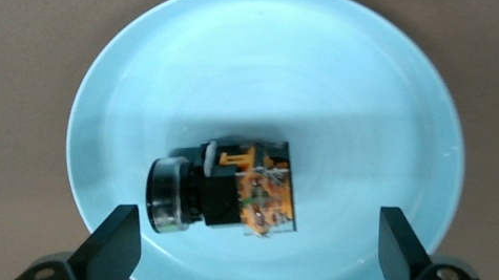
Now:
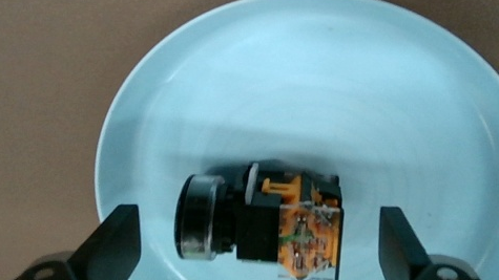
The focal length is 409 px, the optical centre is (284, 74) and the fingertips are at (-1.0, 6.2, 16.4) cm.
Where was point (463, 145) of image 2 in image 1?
[392, 101]
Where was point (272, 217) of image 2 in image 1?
[230, 185]
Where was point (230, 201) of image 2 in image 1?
[193, 177]
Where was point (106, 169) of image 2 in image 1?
[78, 164]
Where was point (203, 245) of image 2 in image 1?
[174, 218]
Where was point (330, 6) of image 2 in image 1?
out of view
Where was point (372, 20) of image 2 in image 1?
[296, 1]
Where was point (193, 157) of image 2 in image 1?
[156, 142]
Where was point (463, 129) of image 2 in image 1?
[390, 88]
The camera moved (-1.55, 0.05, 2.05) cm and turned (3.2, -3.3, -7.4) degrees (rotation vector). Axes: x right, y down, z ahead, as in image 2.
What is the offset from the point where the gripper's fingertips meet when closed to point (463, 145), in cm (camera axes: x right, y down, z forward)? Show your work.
In image 1: (392, 101)
Lens distortion: small
Corrected for the turn = (392, 101) rotated by (-3.2, 3.3, 7.4) degrees = (412, 140)
Disparity in x = 412 - 463 = -51 px
Pixels from centre = 412 - 284 = 128 px
Depth = (focal length · move right - pixels from centre · move ahead) / disparity = (409 · (-1.55) - 128 · 2.05) / (-51) = (-633.95 - 262.4) / (-51) = -896.35 / (-51) = 17.6 cm
Right of the camera = (x - centre x) · depth / focal length = (463 - 284) · 17.6 / 409 = 7.7 cm
Down from the camera = (y - centre y) · depth / focal length = (145 - 74) · 17.6 / 409 = 3.1 cm
From the fingertips = (right, down, depth) - fingertips = (7.7, 3.1, 17.6) - (-1.0, 6.2, 16.4) = (8.7, -3.1, 1.2) cm
Between the fingers? no
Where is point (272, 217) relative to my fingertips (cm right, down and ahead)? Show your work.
In image 1: (230, 185)
Lens distortion: small
Corrected for the turn = (230, 185) rotated by (-3.2, 3.3, 7.4) degrees = (238, 203)
Disparity in x = 238 - 272 = -34 px
Pixels from centre = 238 - 284 = -46 px
Depth = (focal length · move right - pixels from centre · move ahead) / disparity = (409 · (-1.55) - (-46) · 2.05) / (-34) = (-633.95 - (-94.3)) / (-34) = -539.65 / (-34) = 15.9 cm
Right of the camera = (x - centre x) · depth / focal length = (272 - 284) · 15.9 / 409 = -0.5 cm
Down from the camera = (y - centre y) · depth / focal length = (217 - 74) · 15.9 / 409 = 5.6 cm
From the fingertips = (right, down, depth) - fingertips = (-0.5, 5.6, 15.9) - (-1.0, 6.2, 16.4) = (0.5, -0.6, -0.5) cm
Between the fingers? yes
